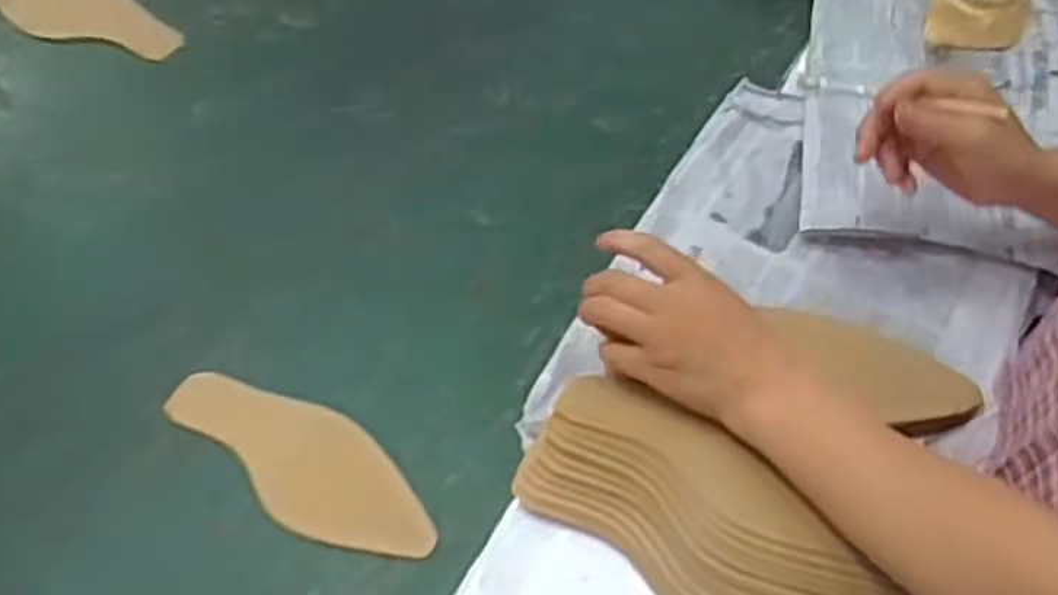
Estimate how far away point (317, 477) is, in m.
0.678
